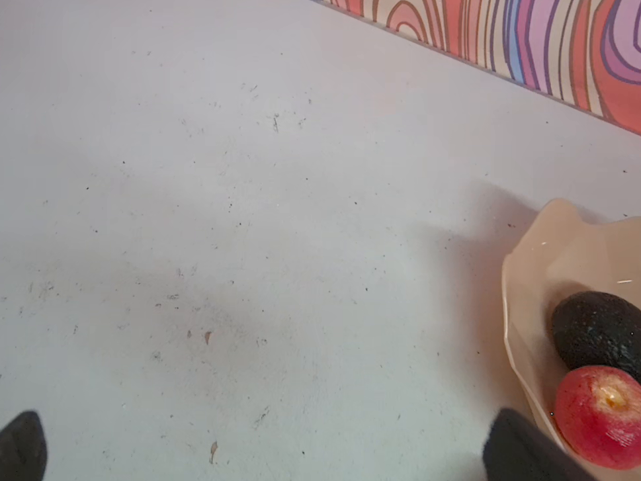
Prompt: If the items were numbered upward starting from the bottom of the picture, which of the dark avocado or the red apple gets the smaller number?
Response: The red apple.

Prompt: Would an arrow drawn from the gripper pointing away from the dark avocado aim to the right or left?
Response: Left.

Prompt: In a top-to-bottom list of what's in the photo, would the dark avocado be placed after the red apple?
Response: No.

